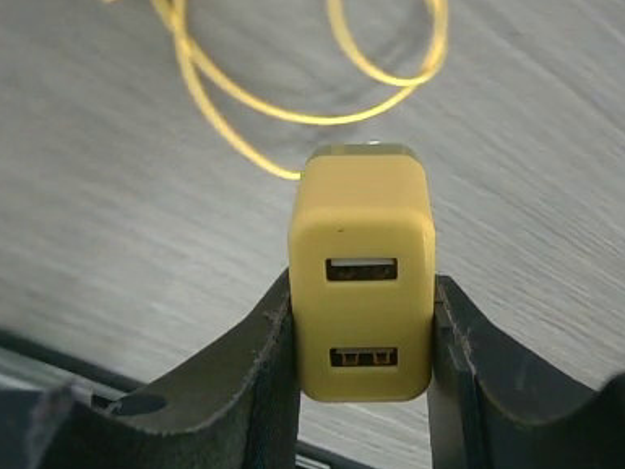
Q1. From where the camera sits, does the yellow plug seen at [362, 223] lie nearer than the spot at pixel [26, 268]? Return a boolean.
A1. true

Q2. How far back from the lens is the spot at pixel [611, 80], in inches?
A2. From where the picture was taken, the spot at pixel [611, 80] is about 11.8in away.

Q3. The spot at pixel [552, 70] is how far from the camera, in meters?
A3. The range from the camera to the spot at pixel [552, 70] is 0.292m.

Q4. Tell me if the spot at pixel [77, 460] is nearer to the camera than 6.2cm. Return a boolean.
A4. true

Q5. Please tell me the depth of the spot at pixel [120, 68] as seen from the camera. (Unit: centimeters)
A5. From where the picture was taken, the spot at pixel [120, 68] is about 25.5cm away.

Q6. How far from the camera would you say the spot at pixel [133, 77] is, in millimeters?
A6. Relative to the camera, the spot at pixel [133, 77] sits at a depth of 257mm.

